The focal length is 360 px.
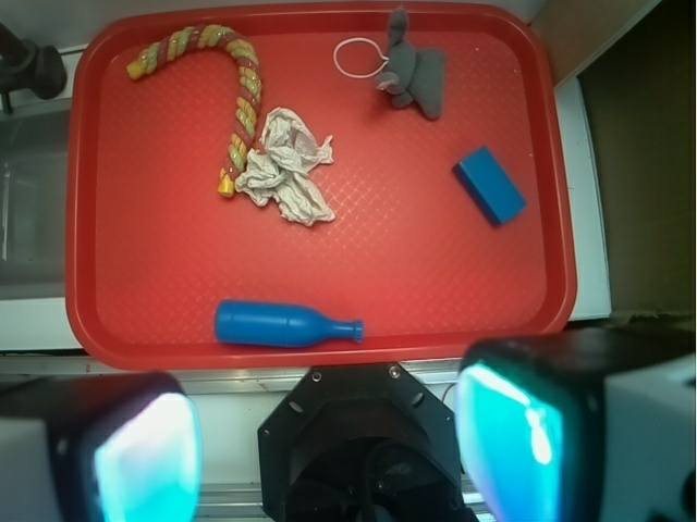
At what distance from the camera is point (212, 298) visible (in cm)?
29.2

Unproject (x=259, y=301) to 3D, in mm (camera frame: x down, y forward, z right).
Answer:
(29, 292, -58)

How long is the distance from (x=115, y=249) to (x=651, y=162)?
1.406 ft

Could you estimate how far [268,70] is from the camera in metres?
0.302

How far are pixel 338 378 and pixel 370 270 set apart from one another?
90mm

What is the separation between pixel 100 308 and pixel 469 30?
0.400m

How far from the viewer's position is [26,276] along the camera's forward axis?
302 mm

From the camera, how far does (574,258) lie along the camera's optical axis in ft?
0.934

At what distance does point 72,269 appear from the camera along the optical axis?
0.917 feet

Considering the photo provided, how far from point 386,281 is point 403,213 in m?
0.058

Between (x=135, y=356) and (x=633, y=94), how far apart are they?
1.444 ft

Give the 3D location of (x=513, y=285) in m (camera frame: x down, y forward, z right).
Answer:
(0.016, 0.295, 0.152)

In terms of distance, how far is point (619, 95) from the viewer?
26.6 centimetres

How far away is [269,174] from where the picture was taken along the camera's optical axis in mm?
269

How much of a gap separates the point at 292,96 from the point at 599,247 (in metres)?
0.298

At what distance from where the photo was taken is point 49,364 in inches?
11.71

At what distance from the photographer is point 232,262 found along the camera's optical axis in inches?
11.56

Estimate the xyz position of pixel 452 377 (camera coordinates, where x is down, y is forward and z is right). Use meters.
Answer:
(0.093, 0.297, 0.101)
